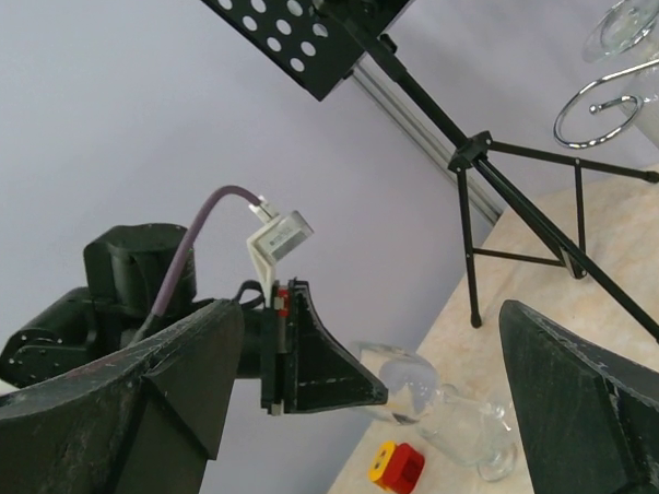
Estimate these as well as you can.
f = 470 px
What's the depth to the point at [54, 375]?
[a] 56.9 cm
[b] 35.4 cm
[b] 35.4 cm
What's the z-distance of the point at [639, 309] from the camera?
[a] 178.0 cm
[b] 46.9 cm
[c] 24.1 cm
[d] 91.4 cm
[b] 46.9 cm
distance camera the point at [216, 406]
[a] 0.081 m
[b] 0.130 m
[b] 0.130 m
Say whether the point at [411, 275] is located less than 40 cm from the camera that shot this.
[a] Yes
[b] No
[b] No
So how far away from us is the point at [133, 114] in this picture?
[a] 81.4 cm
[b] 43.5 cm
[a] 81.4 cm
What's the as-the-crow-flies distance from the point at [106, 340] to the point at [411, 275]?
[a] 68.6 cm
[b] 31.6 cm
[a] 68.6 cm
